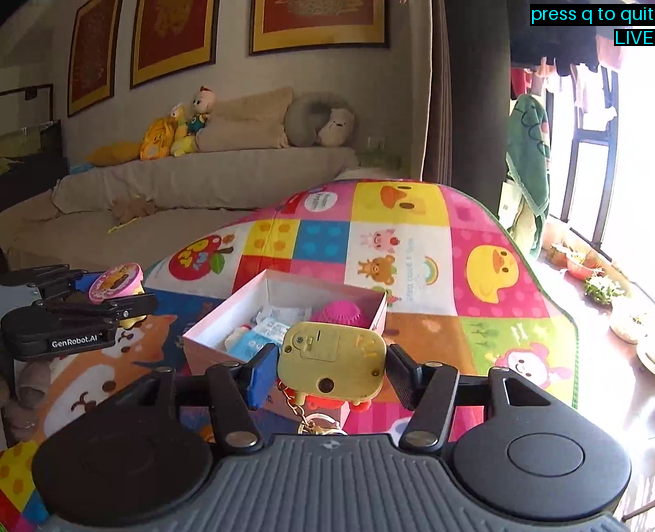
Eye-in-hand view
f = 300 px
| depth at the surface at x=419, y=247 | 56.3 cm |
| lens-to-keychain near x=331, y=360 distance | 13.0 cm |
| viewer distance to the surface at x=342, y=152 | 120.0 cm |
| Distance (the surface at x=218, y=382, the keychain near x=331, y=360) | 5.9 cm |
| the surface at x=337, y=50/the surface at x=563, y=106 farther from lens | the surface at x=563, y=106 |
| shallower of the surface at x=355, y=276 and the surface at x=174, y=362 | the surface at x=174, y=362 |
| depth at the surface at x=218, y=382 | 8.2 cm |
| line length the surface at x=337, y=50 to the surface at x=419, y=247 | 118.2 cm |
